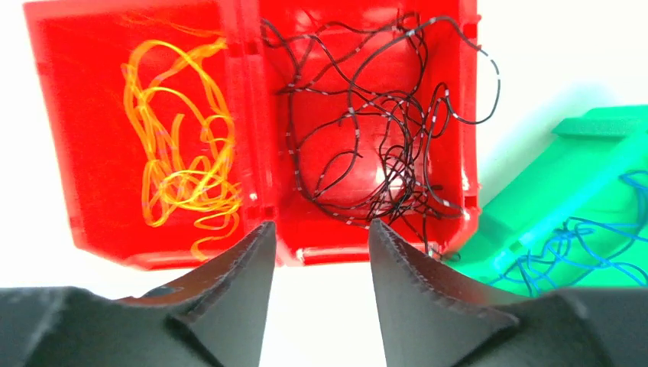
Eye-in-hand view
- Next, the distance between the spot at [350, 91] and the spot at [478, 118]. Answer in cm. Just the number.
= 9.9
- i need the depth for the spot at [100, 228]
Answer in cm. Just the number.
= 21.5
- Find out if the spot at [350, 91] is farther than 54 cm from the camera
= nope
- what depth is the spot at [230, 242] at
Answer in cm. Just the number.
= 25.2
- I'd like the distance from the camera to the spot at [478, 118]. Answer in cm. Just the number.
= 24.8
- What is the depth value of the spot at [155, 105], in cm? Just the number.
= 24.4
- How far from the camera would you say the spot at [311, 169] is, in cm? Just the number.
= 25.8
